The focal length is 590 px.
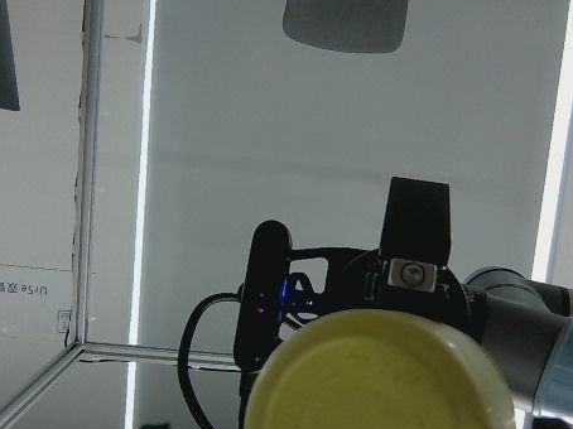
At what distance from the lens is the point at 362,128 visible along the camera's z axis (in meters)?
2.420

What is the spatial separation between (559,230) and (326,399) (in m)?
2.572

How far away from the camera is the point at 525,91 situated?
238.0cm

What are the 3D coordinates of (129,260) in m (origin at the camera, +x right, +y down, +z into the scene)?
(-0.674, 0.198, 2.543)

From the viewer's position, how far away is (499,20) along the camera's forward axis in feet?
7.670

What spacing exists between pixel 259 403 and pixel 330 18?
199.5 centimetres

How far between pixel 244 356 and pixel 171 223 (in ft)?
7.267

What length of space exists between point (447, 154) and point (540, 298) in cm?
199.3

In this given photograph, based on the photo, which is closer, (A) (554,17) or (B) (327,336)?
(B) (327,336)

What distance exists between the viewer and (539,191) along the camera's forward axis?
2440mm

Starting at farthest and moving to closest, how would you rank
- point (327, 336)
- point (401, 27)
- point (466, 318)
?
1. point (401, 27)
2. point (466, 318)
3. point (327, 336)

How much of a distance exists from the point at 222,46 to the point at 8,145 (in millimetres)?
964

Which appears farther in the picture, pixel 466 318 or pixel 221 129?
pixel 221 129

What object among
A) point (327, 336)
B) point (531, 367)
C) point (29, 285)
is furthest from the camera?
point (29, 285)

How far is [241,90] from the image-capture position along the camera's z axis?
2417 mm

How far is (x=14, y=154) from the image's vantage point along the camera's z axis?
243.2cm

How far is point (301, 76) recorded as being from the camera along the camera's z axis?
239.7cm

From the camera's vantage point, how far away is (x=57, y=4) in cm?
234.7

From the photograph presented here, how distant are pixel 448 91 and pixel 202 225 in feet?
3.817

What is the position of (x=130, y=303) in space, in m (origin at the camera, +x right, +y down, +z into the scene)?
(-0.676, 0.387, 2.568)

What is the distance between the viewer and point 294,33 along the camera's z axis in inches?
79.38

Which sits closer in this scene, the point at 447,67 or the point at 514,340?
the point at 514,340

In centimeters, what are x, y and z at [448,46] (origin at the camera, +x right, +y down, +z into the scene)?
(65.4, -68.0, 235.7)
